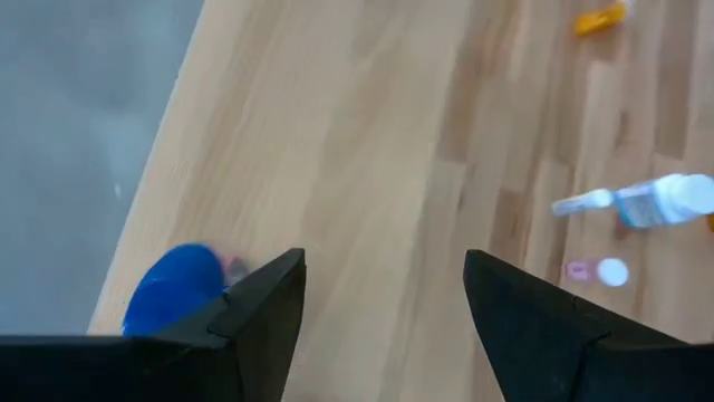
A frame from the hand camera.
In this camera frame, the fingers aim at the blue-lidded jar once they move down.
The blue-lidded jar lies to the gripper's left.
In the pointing direction, the distance still to close between the jaws and the blue-lidded jar is 3.3 cm.
